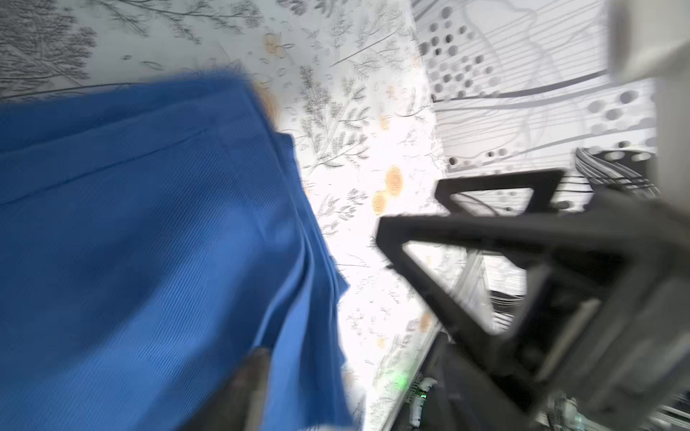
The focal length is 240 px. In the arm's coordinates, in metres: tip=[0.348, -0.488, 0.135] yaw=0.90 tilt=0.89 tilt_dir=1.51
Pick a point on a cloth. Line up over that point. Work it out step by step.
Cloth: at (166, 264)
Spot straight below the gripper: (235, 290)
Offset right in the picture ≈ -0.044 m
Offset up in the picture ≈ 0.026 m
Picture right, in the arm's axes = (cos(yaw), sin(yaw)) = (cos(0.90), sin(0.90)) = (0.622, 0.783)
Picture up, in the arm's axes = (-sin(yaw), cos(yaw)) = (-0.783, 0.622)
Move = offset right * picture right + offset up * picture up = -0.044 * (0.622, 0.783) + 0.026 * (-0.783, 0.622) = (-0.048, -0.018) m
New position = tip + move = (0.348, -0.488) + (-0.048, -0.018) = (0.300, -0.506) m
Length of the move = sqrt((-0.048)^2 + (-0.018)^2) = 0.051 m
Lined up before the move (within 0.02 m)? 0.051 >= 0.02, so no
